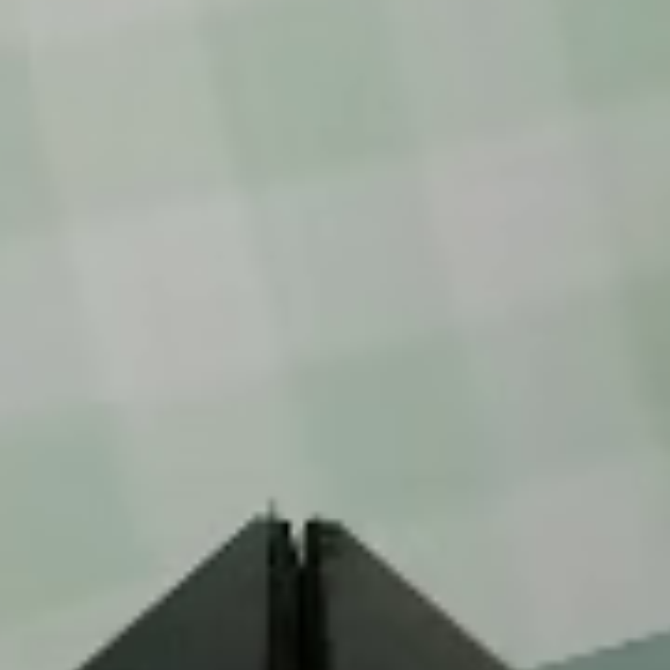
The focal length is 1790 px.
Work out how far the spot at pixel x=160, y=584 is from the spot at pixel x=78, y=539. [centimeters] Round it.
Answer: A straight line from the spot at pixel x=160, y=584 to the spot at pixel x=78, y=539 would be 2cm long.
What's the depth to the spot at pixel x=55, y=428? [centimeters] Round it.
Answer: Measured from the camera, the spot at pixel x=55, y=428 is 37cm away.
Where along the depth axis is the spot at pixel x=160, y=584, counting from the camera? [centimeters] Round it.
Answer: The spot at pixel x=160, y=584 is at a depth of 37cm.
From the spot at pixel x=145, y=115, how far is the spot at pixel x=63, y=606? [centimeters] Round it.
Answer: A string stretched from the spot at pixel x=145, y=115 to the spot at pixel x=63, y=606 would measure 10cm.
